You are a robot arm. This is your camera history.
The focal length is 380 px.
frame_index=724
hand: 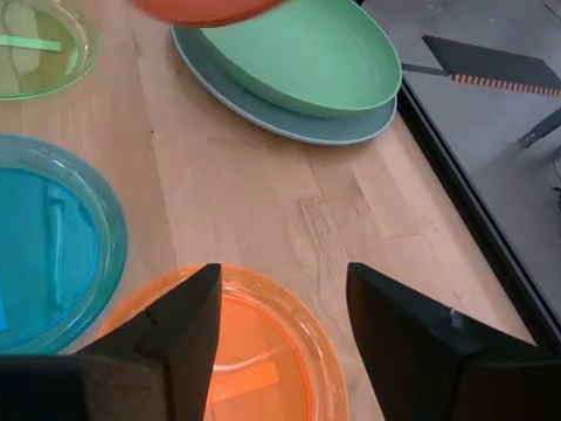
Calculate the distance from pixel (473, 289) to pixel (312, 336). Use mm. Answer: Roughly 182 mm
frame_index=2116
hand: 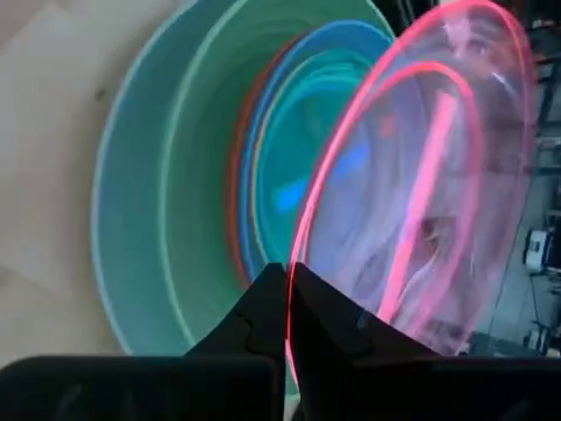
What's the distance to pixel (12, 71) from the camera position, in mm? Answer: Roughly 131 mm
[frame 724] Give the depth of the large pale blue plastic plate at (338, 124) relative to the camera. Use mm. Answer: Roughly 374 mm
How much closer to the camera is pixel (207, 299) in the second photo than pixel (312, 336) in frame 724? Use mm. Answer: 65 mm
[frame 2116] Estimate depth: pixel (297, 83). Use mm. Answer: Roughly 195 mm
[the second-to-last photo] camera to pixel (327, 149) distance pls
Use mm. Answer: Roughly 382 mm
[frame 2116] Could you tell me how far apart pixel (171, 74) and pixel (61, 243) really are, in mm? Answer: Roughly 91 mm
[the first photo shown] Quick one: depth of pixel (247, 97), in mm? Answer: Roughly 342 mm
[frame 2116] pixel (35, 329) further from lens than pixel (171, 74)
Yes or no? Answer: No
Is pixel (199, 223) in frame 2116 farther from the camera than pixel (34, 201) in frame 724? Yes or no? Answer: No
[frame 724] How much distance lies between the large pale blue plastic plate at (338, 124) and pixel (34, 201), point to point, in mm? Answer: Roughly 269 mm
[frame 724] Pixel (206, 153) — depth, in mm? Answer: Roughly 315 mm
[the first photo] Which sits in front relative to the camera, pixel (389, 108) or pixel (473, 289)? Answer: Pixel (473, 289)
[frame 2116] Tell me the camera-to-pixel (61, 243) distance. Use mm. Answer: Roughly 151 mm
